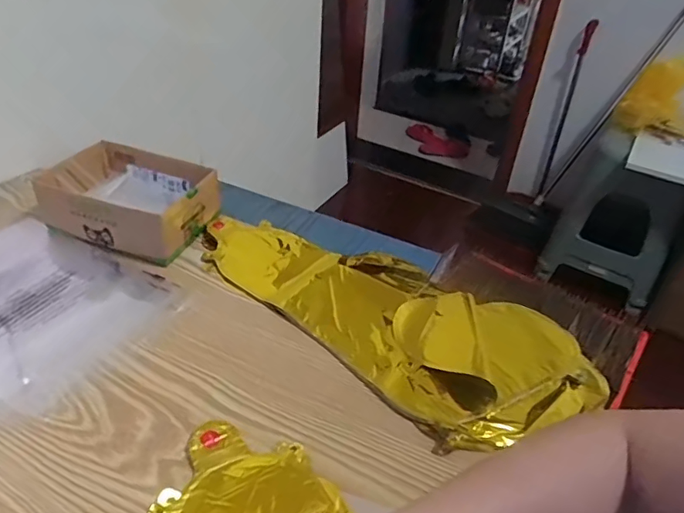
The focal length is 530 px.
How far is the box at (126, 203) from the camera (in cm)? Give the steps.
Edge pixels: (40, 174), (207, 224)
Real span ≈ 21.8 cm
Apparent span = √((207 − 40)² + (224 − 174)²) = 174 px
Depth = focal length × real span ÷ apparent span = 530 × 21.8 ÷ 174 = 66.4 cm
